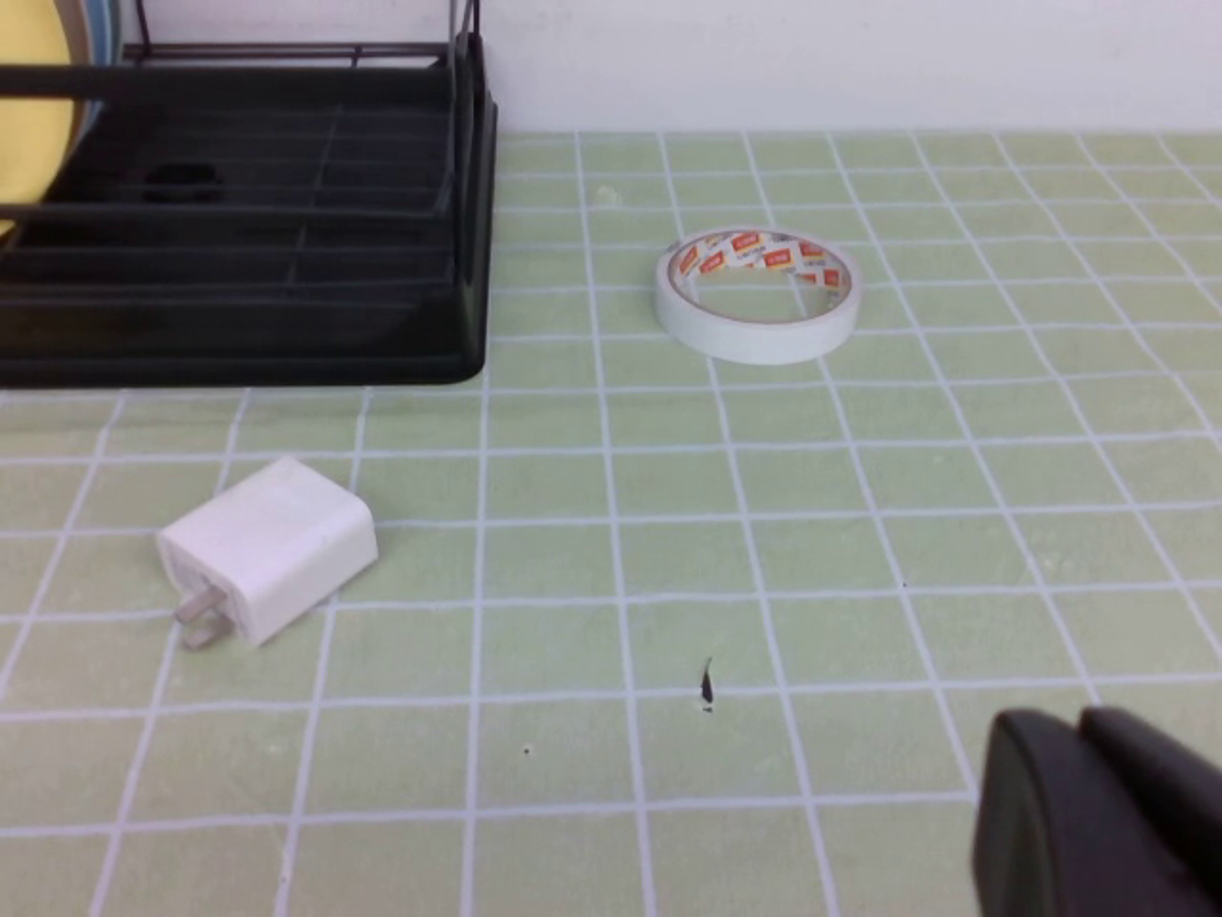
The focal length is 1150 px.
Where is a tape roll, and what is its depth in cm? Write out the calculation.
Location: (711, 333)
Edges: (655, 296), (860, 296)
Apparent size = 860 - 655 = 205 px
Real size: about 9.0 cm
Distance = focal length * real size / apparent size = 1150 * 9.0 / 205 = 50.5 cm
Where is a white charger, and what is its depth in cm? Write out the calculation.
Location: (252, 558)
Edges: (179, 605), (358, 498)
Apparent size = sqrt((358 - 179)^2 + (605 - 498)^2) = 209 px
Real size: about 6.4 cm
Distance = focal length * real size / apparent size = 1150 * 6.4 / 209 = 35.2 cm
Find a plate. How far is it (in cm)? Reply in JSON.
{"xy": [35, 125], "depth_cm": 47.7}
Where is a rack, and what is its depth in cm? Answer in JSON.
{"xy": [270, 211], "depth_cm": 46.8}
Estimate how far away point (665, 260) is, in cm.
53.0
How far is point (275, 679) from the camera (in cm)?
36.3
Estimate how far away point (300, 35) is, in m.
0.658
